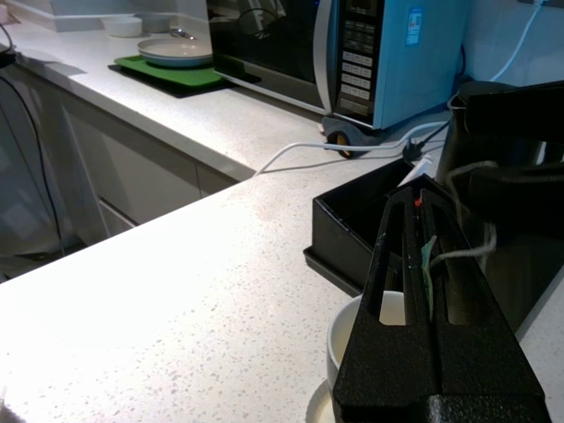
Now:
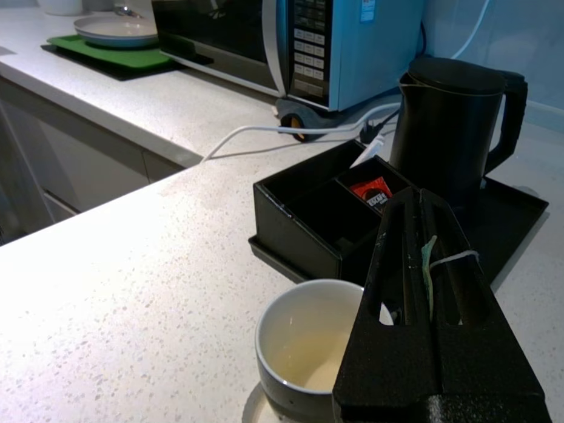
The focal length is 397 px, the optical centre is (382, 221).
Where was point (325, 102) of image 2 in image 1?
[369, 120]
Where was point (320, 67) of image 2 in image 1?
[366, 87]
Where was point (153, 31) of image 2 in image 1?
[207, 52]
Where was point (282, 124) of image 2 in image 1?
[329, 140]
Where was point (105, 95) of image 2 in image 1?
[165, 111]
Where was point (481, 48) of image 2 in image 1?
[519, 69]
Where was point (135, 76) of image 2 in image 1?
[191, 94]
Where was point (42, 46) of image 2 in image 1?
[109, 66]
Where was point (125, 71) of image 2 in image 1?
[182, 89]
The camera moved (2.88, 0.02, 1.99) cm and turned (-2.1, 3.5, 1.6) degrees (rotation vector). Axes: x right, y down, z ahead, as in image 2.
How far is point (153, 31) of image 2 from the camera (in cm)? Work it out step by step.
In image 1: (207, 52)
Lens distortion: small
Without the rotation = (207, 52) rotated by (2.1, -3.5, -1.6) degrees = (169, 35)
Shift in x = 169 - 153 = 16 px
Pixels from centre = 169 - 382 = -213 px
Depth = (focal length × move right - pixels from centre × move ahead) / shift = (397 × 2.88 - (-213) × 1.99) / 16 = (1143.36 - (-423.87)) / 16 = 1567.23 / 16 = 98.0 cm
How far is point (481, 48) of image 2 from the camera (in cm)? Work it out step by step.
In image 1: (519, 69)
Lens distortion: small
Without the rotation = (519, 69) rotated by (2.1, -3.5, -1.6) degrees = (490, 52)
Shift in x = 490 - 481 = 9 px, too small to triangulate
Estimated depth ≈ 89.9 cm
